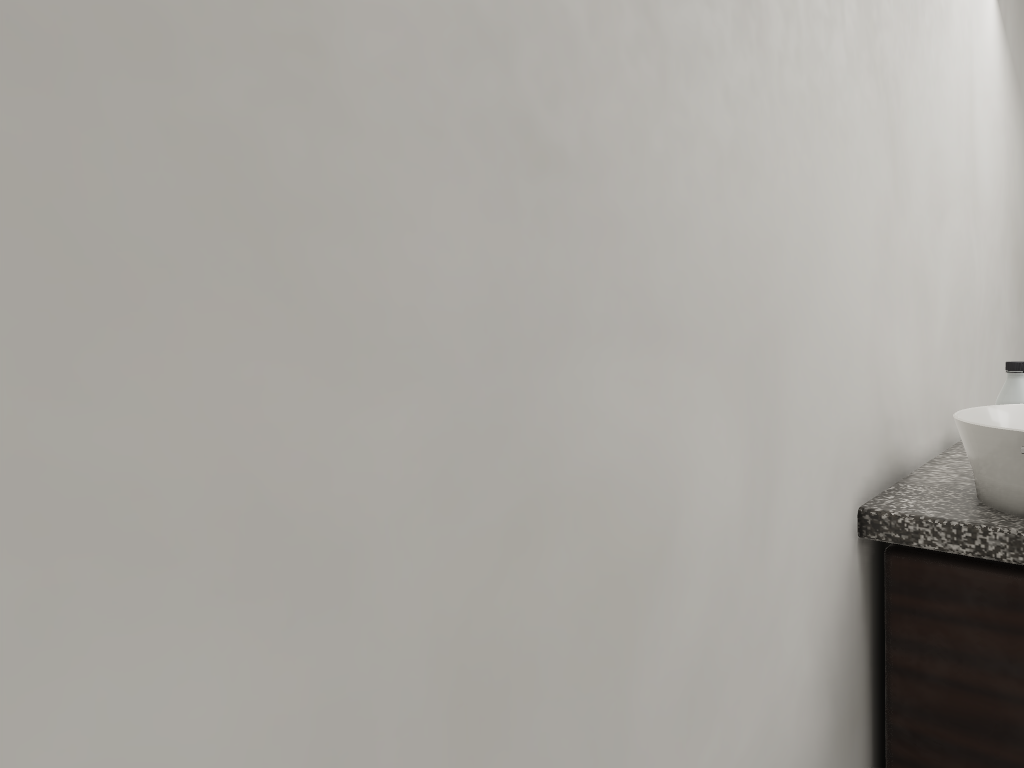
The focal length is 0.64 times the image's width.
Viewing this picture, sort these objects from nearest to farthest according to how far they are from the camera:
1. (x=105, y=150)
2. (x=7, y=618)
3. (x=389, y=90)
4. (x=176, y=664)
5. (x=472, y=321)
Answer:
(x=7, y=618), (x=105, y=150), (x=176, y=664), (x=389, y=90), (x=472, y=321)

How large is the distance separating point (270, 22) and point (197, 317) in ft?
0.538

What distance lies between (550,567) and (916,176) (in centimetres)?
114.1

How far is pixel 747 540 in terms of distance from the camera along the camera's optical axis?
2.538ft

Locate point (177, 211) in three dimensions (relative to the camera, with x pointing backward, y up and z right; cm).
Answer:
(-32.6, 8.4, -16.3)

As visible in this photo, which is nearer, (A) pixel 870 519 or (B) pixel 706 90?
(B) pixel 706 90

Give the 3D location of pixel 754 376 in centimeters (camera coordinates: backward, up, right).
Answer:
(-77.8, 0.9, 28.2)

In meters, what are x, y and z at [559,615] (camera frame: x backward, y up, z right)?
(-0.537, -0.186, 0.038)

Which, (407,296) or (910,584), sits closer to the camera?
(407,296)

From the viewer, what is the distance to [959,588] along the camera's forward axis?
998 millimetres

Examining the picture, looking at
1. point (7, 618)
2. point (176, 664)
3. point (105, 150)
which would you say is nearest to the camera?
point (7, 618)

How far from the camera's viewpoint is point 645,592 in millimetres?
625

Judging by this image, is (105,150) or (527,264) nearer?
(105,150)

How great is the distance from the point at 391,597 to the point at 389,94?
1.026 feet

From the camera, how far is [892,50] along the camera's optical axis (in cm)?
112.1

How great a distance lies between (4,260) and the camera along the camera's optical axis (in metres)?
0.278

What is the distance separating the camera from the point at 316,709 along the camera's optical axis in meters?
0.385

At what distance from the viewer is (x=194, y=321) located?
333 mm

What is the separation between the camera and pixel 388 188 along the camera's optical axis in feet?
1.354

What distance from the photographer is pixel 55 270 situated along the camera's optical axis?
0.291 meters

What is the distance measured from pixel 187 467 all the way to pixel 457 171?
0.253 meters

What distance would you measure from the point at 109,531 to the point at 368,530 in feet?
0.463

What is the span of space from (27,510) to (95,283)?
10.3cm
